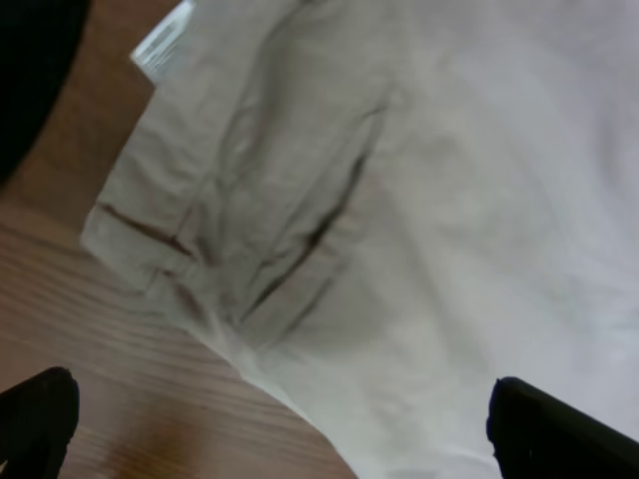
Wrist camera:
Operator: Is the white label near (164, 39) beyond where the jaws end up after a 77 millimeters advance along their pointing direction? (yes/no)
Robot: yes
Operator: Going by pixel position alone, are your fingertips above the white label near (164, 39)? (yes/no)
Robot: no
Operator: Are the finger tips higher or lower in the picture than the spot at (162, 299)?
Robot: lower
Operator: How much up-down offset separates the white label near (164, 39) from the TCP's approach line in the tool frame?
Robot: up by 69 millimeters
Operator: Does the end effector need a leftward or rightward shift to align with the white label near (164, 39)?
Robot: left
